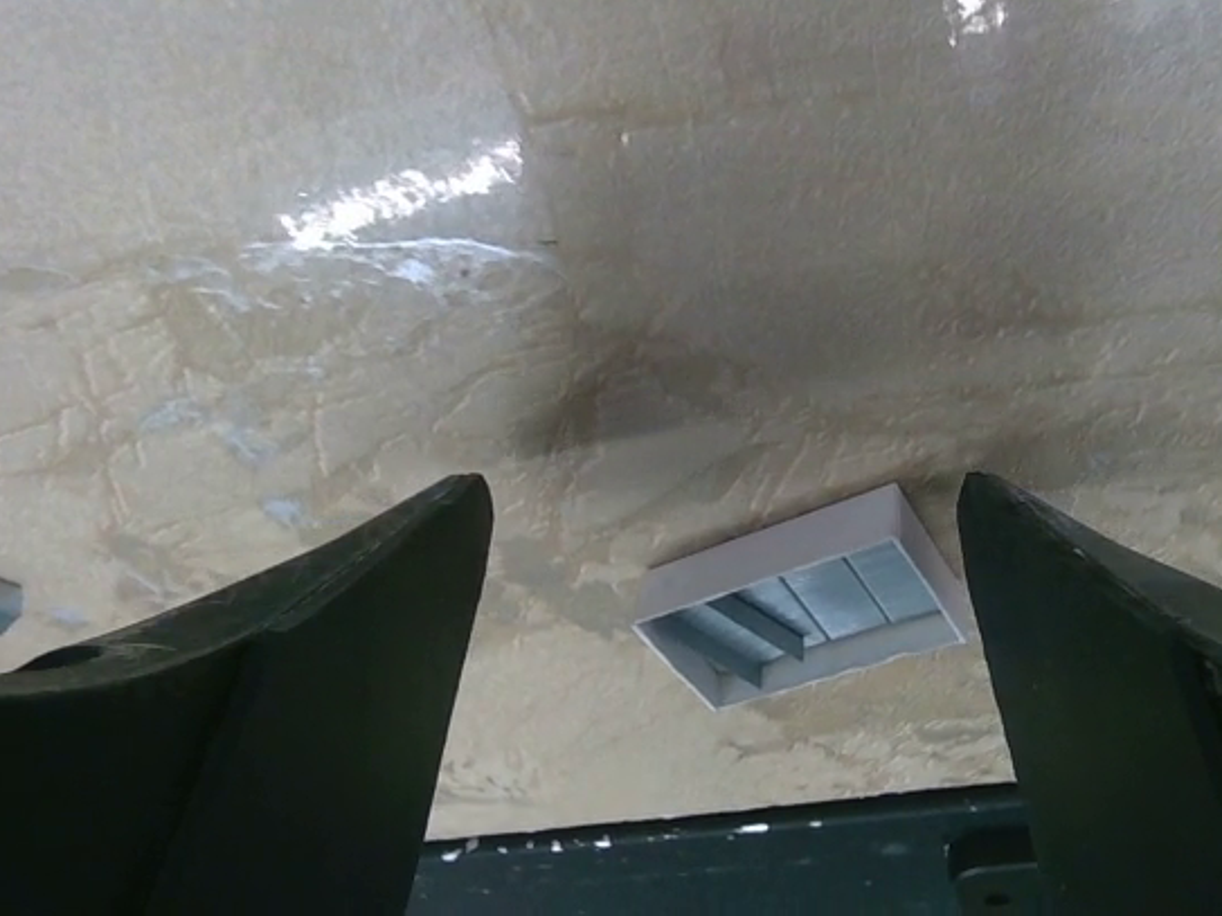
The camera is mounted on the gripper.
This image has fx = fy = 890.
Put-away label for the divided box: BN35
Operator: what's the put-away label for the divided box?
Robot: BN35
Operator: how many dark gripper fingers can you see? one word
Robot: Two
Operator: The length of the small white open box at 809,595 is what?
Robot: 5.5 cm
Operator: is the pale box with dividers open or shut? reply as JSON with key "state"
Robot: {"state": "open"}
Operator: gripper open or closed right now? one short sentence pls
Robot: The gripper is open.
